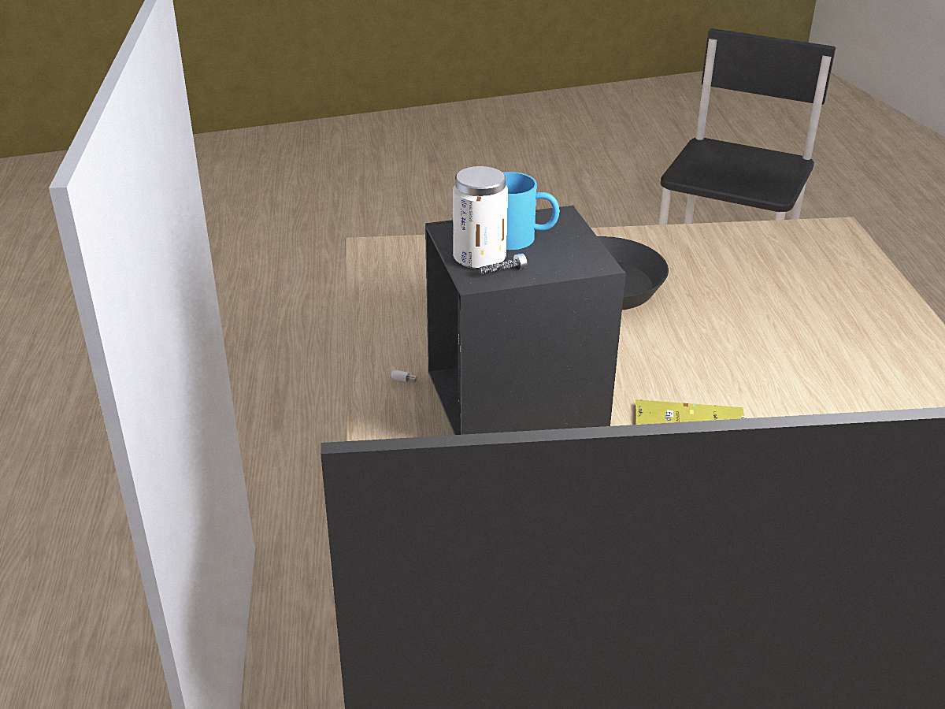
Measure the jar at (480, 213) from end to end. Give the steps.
Physical size ≈ 14.5 cm
Edge pixels: (480, 166), (480, 266)
Size in pixels = 266 - 166 = 100 px
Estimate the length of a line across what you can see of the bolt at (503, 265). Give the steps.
Physical size ≈ 7.4 cm
Edge pixels: (478, 271), (526, 260)
Size in pixels = √((526 - 478)² + (271 - 260)²) = 49 px
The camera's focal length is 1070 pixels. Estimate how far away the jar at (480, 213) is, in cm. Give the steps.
Depth = focal length × physical size / size in pixels = 1070 × 14.5 / 100 = 155.2 cm
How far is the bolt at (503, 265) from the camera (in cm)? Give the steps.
Depth = focal length × physical size / size in pixels = 1070 × 7.4 / 49 = 161.6 cm
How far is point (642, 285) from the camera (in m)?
2.123
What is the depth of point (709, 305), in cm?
207.1
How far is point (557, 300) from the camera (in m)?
1.584
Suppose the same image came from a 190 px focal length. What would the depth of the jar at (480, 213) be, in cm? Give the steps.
Depth = focal length × physical size / size in pixels = 190 × 14.5 / 100 = 27.6 cm
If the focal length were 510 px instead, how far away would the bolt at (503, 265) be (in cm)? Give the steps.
Depth = focal length × physical size / size in pixels = 510 × 7.4 / 49 = 77.0 cm
